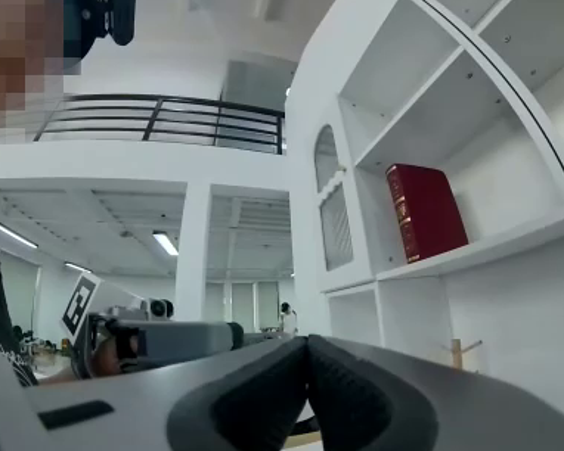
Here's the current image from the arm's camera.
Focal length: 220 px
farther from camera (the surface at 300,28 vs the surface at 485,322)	surface at 300,28
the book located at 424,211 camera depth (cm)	40.3
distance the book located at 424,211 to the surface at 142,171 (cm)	225.9
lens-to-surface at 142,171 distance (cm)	192.6
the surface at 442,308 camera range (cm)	48.4
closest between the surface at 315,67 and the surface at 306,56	surface at 315,67
